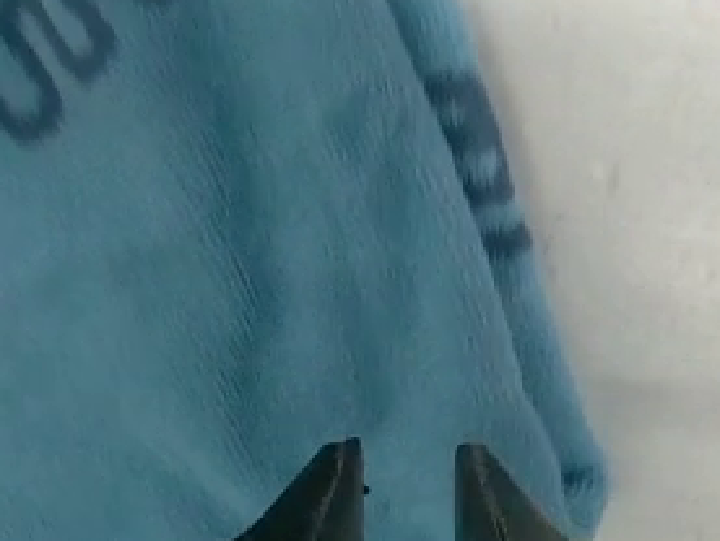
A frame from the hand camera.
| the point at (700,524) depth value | 21.2 centimetres |
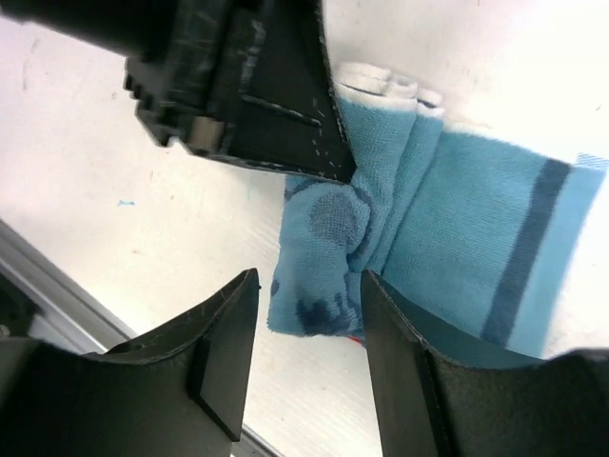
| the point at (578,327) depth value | 18.5 centimetres |
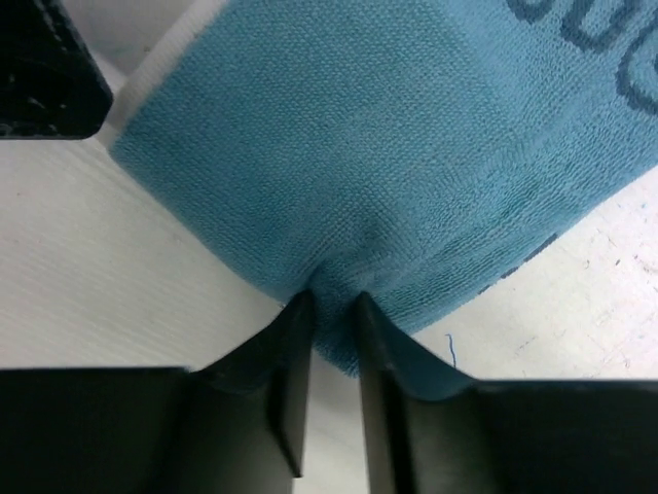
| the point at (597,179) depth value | 12.6 centimetres |
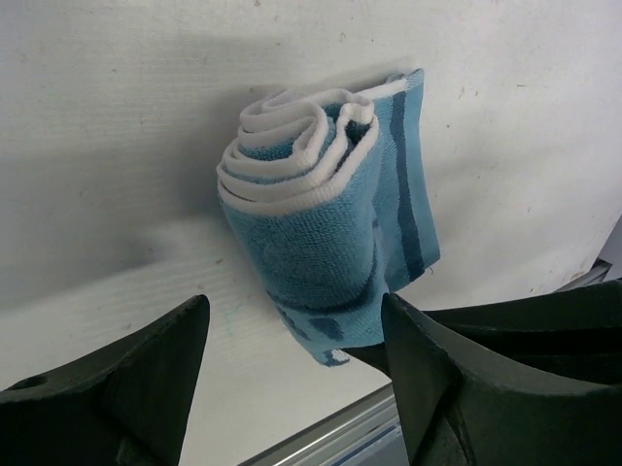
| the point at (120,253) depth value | 15.3 centimetres |
